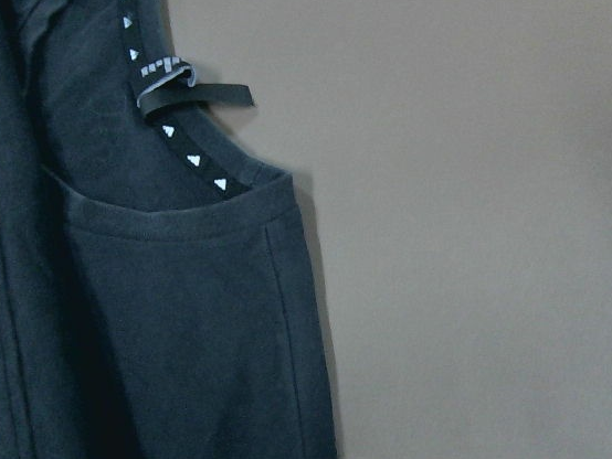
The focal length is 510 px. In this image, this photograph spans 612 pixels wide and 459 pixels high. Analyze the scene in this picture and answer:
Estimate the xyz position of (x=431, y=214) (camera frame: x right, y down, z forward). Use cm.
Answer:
(5.8, -0.7, 23.8)

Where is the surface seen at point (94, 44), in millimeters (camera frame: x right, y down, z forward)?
(-123, -108, 295)

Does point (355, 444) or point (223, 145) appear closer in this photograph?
point (355, 444)

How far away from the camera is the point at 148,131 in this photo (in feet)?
0.881

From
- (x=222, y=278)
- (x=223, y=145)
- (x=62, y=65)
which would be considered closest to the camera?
(x=222, y=278)

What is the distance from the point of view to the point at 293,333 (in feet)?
0.727

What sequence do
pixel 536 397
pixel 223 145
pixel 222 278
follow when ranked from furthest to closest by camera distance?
pixel 223 145
pixel 222 278
pixel 536 397

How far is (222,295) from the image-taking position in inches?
9.10

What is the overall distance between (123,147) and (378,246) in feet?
0.469

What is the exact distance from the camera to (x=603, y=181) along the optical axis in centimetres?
23.4

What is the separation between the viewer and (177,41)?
0.953 ft

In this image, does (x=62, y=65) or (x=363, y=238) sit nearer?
(x=363, y=238)

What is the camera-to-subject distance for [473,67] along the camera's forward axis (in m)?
0.263

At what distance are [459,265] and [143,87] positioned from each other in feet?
0.610

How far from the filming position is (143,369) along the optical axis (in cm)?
22.4

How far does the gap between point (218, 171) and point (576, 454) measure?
0.194 metres

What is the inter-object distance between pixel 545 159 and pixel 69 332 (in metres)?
0.234

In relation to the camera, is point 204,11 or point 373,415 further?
point 204,11

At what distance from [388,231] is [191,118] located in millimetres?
117

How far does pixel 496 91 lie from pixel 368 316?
132 mm

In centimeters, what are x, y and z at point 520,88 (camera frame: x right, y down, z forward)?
(10.8, -7.1, 25.6)

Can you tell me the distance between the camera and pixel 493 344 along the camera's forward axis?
21.4 centimetres

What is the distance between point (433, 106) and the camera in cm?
25.8
